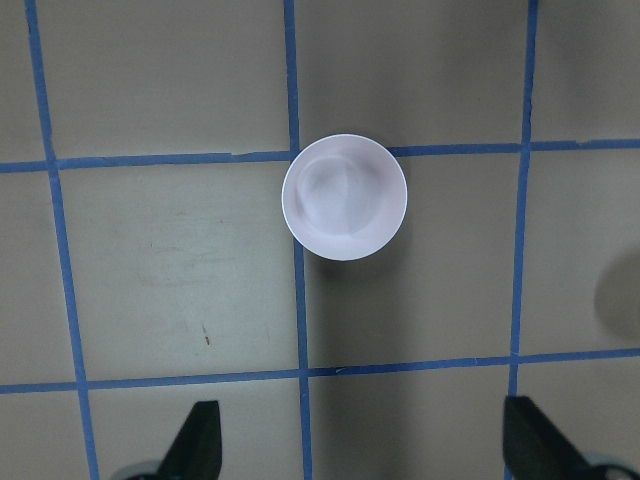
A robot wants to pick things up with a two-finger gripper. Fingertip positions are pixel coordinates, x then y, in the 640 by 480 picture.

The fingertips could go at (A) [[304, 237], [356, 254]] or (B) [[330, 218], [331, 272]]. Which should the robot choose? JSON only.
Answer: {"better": "B", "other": "too_narrow"}

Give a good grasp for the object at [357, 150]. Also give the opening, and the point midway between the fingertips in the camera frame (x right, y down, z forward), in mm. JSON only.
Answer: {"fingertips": [[358, 177], [389, 142]], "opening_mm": 45, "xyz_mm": [51, -81, 459]}

